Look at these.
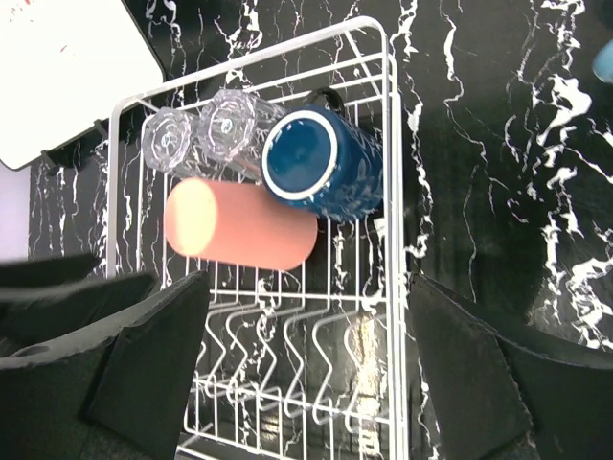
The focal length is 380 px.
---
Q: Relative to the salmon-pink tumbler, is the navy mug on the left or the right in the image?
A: right
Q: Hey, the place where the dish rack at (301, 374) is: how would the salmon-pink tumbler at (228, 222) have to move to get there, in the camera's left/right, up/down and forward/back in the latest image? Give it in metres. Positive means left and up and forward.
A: [-0.052, -0.161, 0.124]
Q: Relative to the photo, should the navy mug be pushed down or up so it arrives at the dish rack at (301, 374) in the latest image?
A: down
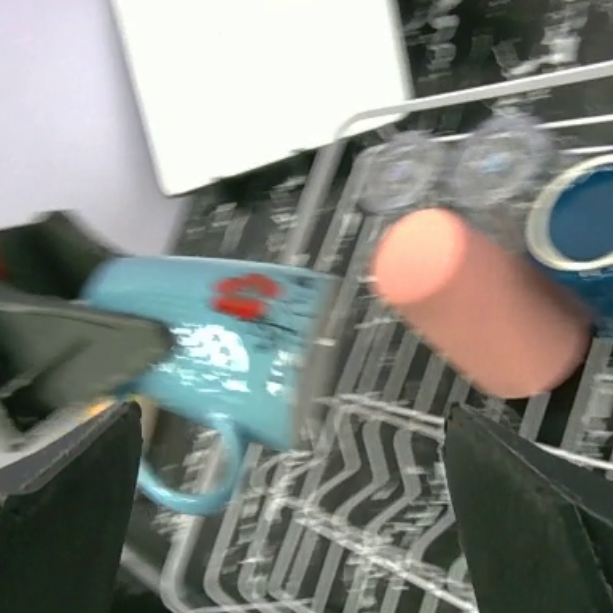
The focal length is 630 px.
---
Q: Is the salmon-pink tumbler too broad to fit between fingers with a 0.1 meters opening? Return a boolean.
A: False
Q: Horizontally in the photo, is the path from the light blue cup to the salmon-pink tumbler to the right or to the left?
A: right
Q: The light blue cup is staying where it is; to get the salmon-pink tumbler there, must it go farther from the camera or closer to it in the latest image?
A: closer
